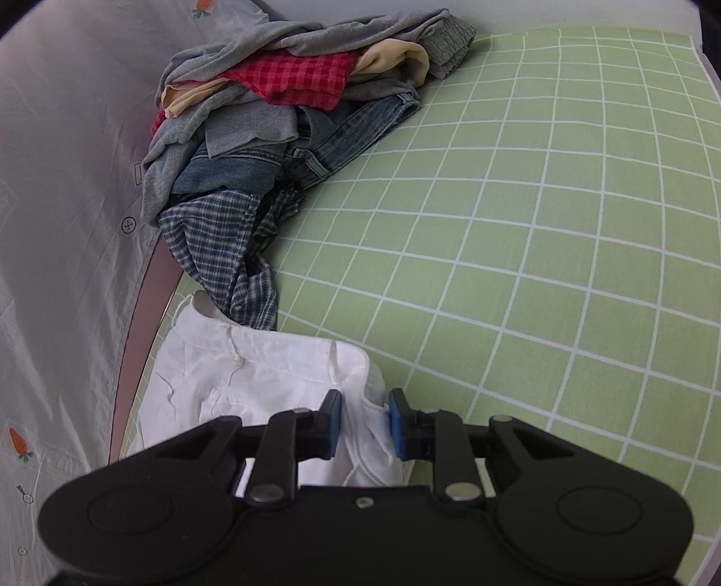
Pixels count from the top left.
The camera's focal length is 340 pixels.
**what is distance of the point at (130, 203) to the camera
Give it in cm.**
43.5 cm

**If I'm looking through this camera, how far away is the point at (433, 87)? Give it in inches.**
12.9 in

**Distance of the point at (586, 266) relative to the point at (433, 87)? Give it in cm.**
29.0 cm

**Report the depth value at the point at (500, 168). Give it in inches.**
9.3 in

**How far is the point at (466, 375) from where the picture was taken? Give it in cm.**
19.5 cm

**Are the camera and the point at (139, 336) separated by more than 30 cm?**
Yes

